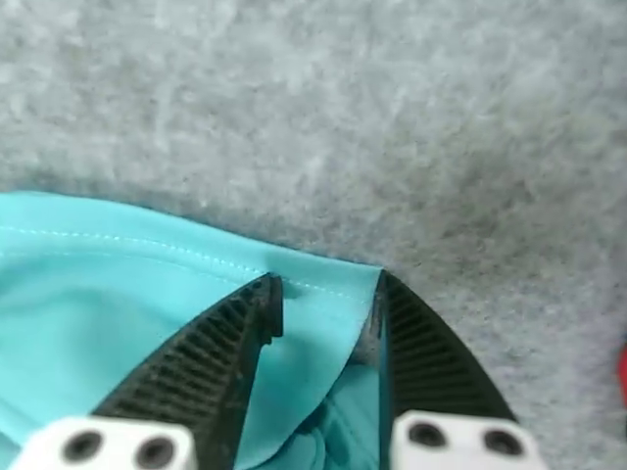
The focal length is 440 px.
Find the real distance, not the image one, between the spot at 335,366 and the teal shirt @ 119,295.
Around 65 millimeters.
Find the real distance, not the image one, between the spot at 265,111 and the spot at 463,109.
Around 45 millimeters.
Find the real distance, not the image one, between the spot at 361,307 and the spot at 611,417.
Around 102 millimeters.
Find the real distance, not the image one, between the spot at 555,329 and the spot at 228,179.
Around 105 millimeters.
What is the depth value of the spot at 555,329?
The depth is 133 millimeters.
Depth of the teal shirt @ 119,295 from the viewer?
125 millimeters or so.
